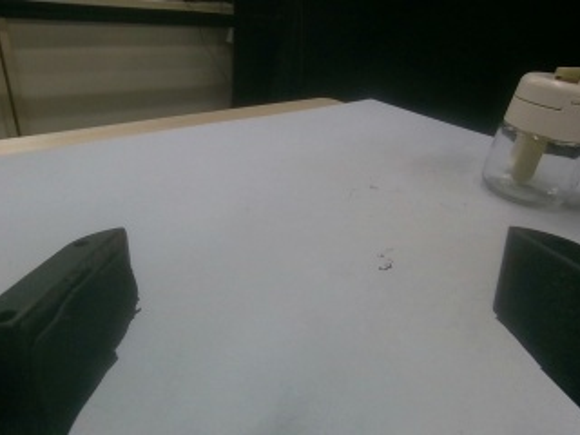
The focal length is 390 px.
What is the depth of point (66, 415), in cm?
6.5
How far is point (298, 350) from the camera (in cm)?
20.1
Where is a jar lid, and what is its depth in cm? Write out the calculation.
Location: (564, 102)
Edges: (551, 137), (575, 67)
Size in the image = √((575 − 551)² + (137 − 67)²) = 74 px
True size ≈ 6.4 cm
Depth = focal length × true size ÷ size in the image = 390 × 6.4 ÷ 74 = 33.7 cm
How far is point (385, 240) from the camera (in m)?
0.302
